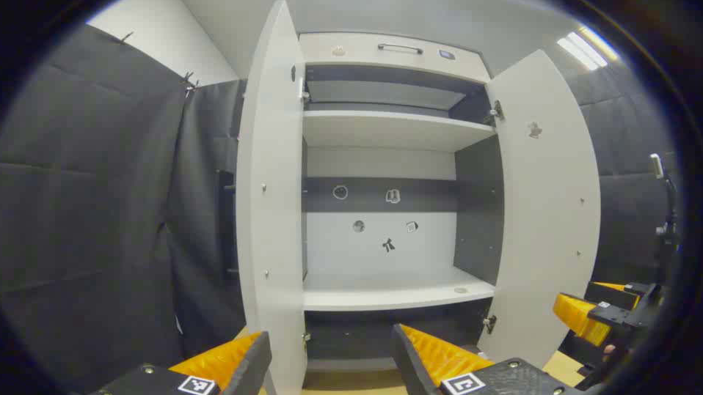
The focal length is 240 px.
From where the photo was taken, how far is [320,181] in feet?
2.154

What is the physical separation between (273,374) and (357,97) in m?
0.769

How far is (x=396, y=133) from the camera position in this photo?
0.578 metres

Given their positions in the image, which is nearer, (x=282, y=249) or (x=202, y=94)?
(x=282, y=249)

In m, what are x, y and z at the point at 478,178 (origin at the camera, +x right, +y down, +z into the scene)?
(0.349, -0.066, 0.574)

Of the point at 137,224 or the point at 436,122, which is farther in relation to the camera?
the point at 137,224

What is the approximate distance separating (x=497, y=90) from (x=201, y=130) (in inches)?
41.26

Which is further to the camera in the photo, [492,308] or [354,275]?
[354,275]

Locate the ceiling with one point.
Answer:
(375, 3)

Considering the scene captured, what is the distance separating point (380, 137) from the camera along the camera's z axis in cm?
60.6

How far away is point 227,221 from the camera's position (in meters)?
0.215

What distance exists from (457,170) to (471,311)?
1.568ft

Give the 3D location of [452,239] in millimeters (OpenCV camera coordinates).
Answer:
(322, 142, 682)

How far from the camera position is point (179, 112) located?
81.4 cm

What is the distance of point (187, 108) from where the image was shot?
80.3 centimetres

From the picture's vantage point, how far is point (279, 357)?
0.227 metres

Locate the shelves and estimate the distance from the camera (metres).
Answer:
(393, 290), 0.485 metres

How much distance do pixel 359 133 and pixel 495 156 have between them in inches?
13.99

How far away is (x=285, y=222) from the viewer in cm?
30.7
